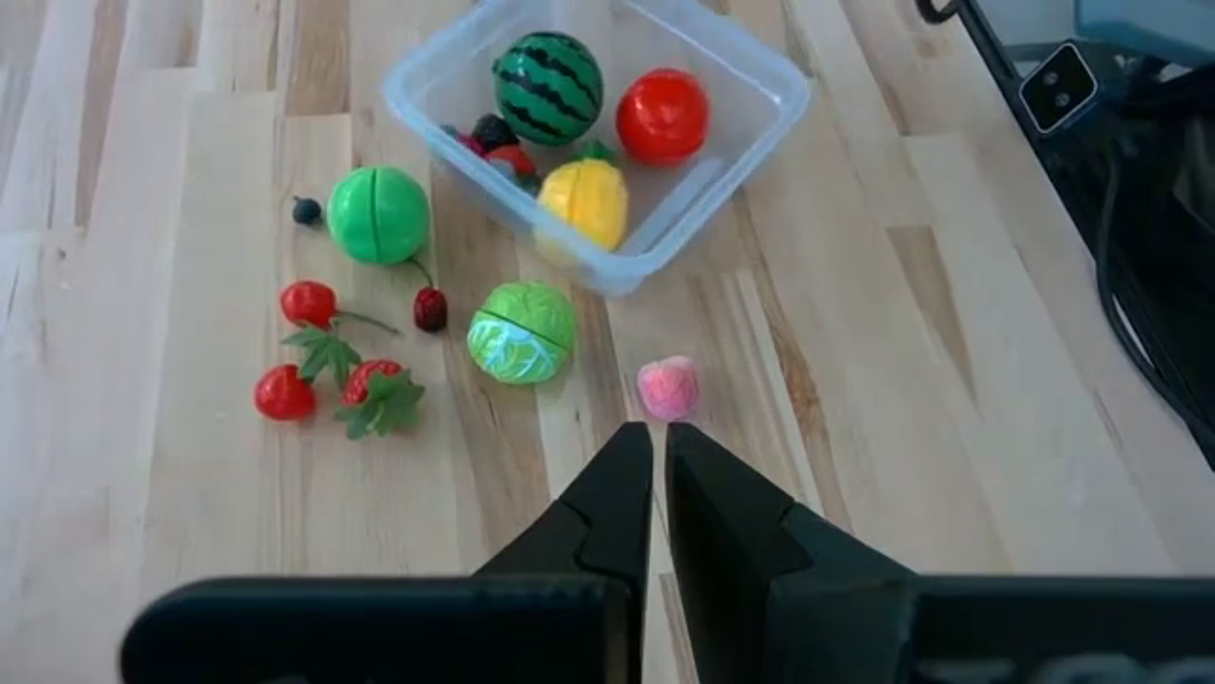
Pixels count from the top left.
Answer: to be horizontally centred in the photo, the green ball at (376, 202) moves right.
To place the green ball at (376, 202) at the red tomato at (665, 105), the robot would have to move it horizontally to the right in the image.
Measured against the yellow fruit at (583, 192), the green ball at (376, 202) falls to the left in the image.
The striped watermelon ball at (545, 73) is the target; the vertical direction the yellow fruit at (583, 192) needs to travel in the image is up.
